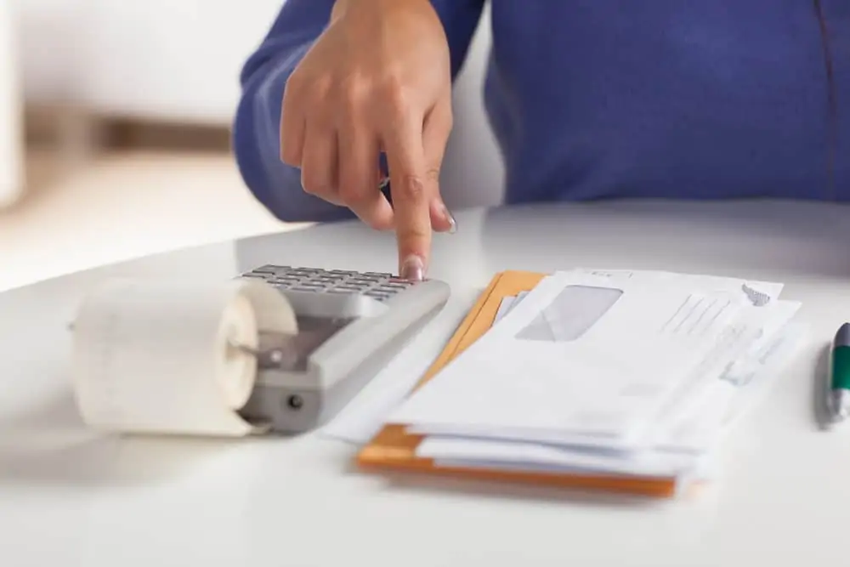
Euclidean distance the white envelope near column 577, row 361 to the yellow envelope near column 405, row 445: 10.9 centimetres
the white paper roll near column 173, row 354 span across: 6.4 centimetres
the white envelope near column 577, row 361 distance from lens: 76.4 centimetres
straight-line distance the white paper roll near column 173, row 354 to the printing calculator near column 333, row 340: 8.4 centimetres
distance camera to the white paper roll near column 173, row 354: 68.2 centimetres
the yellow envelope near column 405, row 445 depth estimate: 69.4 centimetres
the printing calculator distance from lens: 73.9 centimetres
